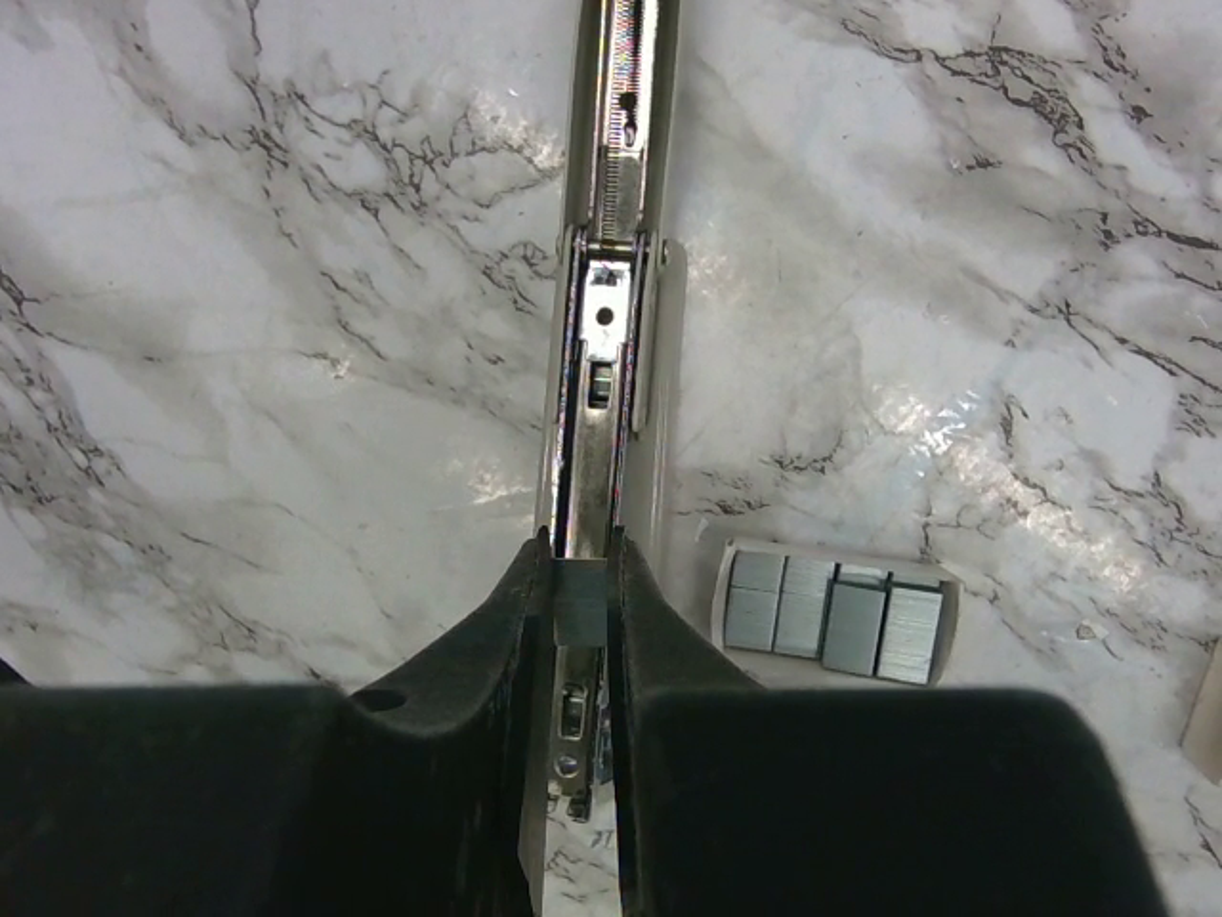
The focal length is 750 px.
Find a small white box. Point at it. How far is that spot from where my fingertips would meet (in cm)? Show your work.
Where the fingertips would meet: pixel (585, 562), depth ≈ 14.9 cm
Small white box: pixel (835, 616), depth ≈ 18.8 cm
Ahead = object depth − fingertip depth = 18.8 − 14.9 = 3.9 cm
Right of the fingertips ≈ 6.1 cm
Down from the fingertips ≈ 1.9 cm
Straight-line distance = √(ahead² + right² + down²) = √(3.9² + 6.1² + 1.9²) = 7.5 cm
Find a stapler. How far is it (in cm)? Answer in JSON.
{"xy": [608, 363], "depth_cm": 17.2}
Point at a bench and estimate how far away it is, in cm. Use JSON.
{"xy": [230, 287], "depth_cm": 20.9}
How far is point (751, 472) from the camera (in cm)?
19.6
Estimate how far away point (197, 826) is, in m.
0.031
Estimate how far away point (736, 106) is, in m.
0.186
